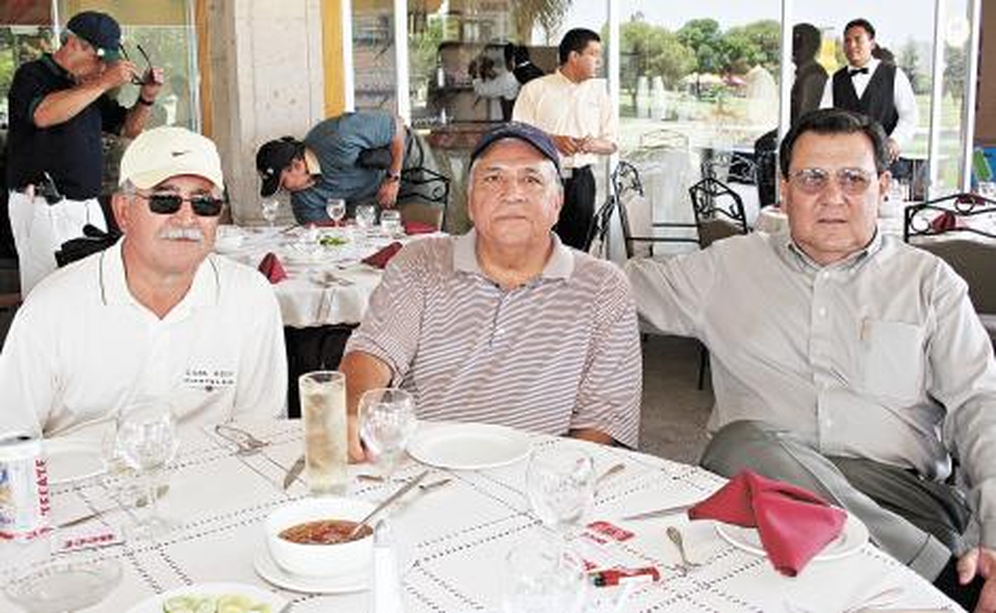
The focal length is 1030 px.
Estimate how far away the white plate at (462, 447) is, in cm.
197.0
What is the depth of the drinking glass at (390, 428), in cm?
182.7
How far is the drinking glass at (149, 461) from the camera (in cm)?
169.7
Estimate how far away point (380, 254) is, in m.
4.137
